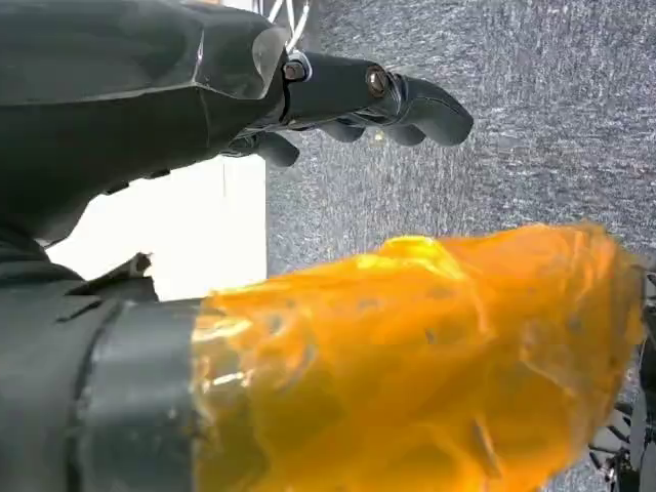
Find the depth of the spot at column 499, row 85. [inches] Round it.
19in.
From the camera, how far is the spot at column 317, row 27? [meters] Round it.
0.72m.
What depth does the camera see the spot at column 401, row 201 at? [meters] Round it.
0.65m.
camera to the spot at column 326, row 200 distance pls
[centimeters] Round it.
82cm.
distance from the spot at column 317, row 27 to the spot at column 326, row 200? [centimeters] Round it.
29cm.
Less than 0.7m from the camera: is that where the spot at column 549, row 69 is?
Yes.
